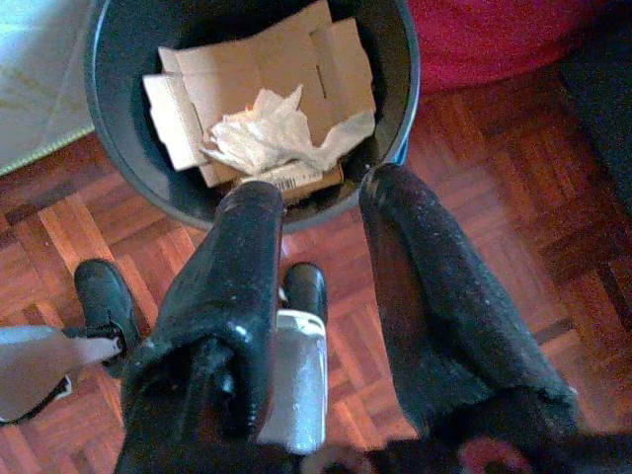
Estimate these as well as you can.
Which sits closer to the camera, the black bin at (x=252, y=110) or pixel (x=291, y=275), in this frame?
black bin at (x=252, y=110)
How far off is the black bin at (x=252, y=110) from pixel (x=320, y=161) (cm)? Number only.
12.6
From the camera, how far is pixel (x=255, y=169) (cm)? Number only.
50.6
Where along the depth axis is pixel (x=427, y=135), counting from the camera (cm)? Number only.
67.8
Which sits further from the lens, pixel (x=363, y=142) or pixel (x=188, y=218)?
pixel (x=363, y=142)
How far does pixel (x=320, y=161) lie from the point of view of this shot (cm)? Number only.
48.1
I need the actual distance from pixel (x=136, y=41) to pixel (x=291, y=275), not the on-screen one. Report lengths in cm. Number only.
37.9
